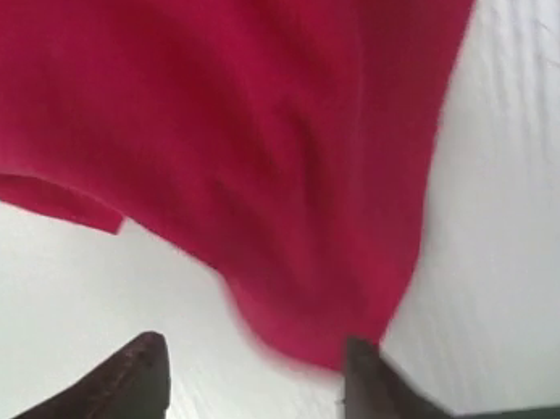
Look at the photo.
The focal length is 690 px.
**What's the distance from my viewpoint to the red cloth at column 81, row 42? Roughly is fine.**
The depth is 18 cm.

**Farther one, the spot at column 250, row 416 or the spot at column 478, row 76?**
the spot at column 250, row 416

**camera to the spot at column 223, row 223 distance pls
Roughly is fine.**
Approximately 20 cm.

**Determine whether the spot at column 444, row 155 or the spot at column 289, row 344 is closer to the camera.**
Pretty sure it's the spot at column 444, row 155.

